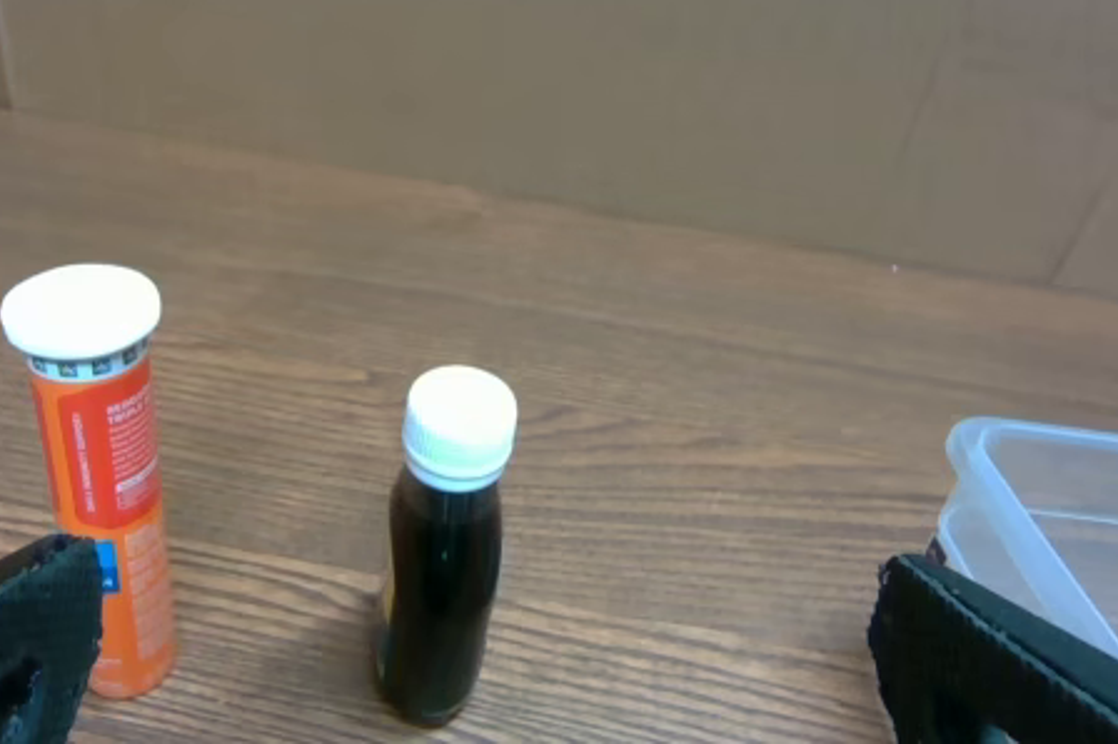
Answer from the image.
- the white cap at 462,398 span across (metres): 0.028
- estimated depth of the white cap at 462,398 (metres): 0.212
